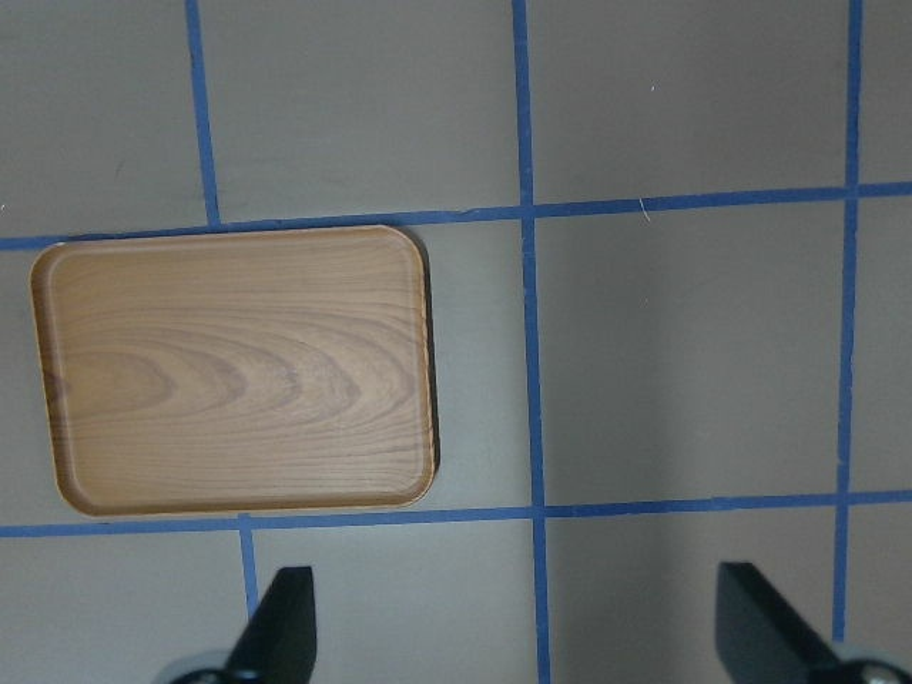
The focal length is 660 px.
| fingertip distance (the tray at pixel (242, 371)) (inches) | 16.3 |
